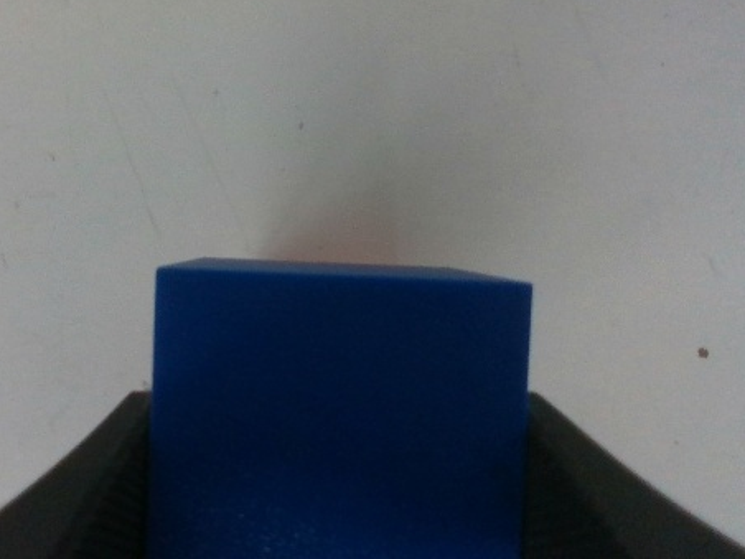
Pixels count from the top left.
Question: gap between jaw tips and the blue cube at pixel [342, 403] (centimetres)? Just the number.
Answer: 2.1

